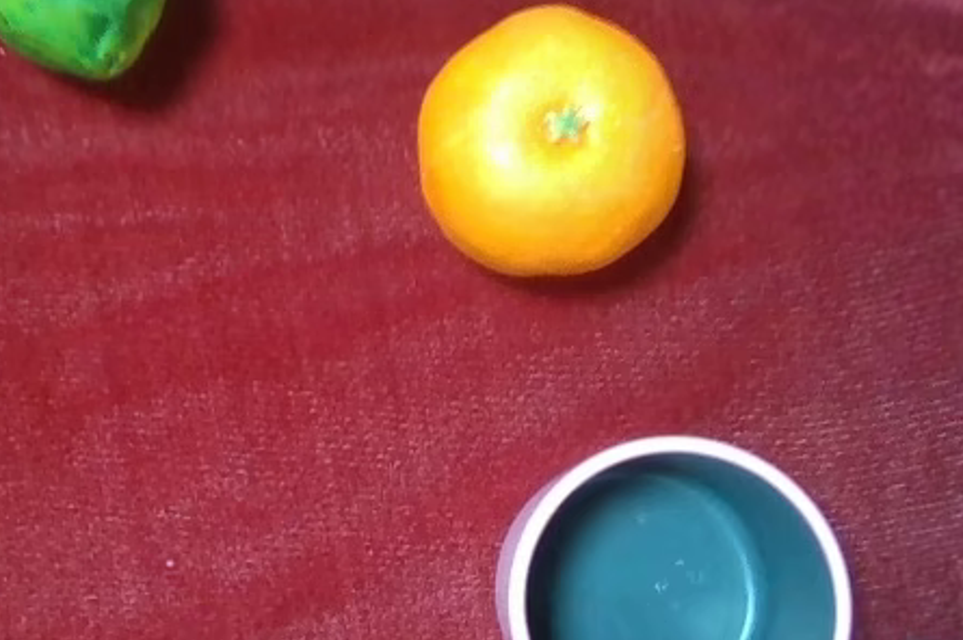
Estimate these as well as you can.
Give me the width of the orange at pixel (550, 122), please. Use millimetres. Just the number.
72
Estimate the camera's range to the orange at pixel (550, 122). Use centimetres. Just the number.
35.1
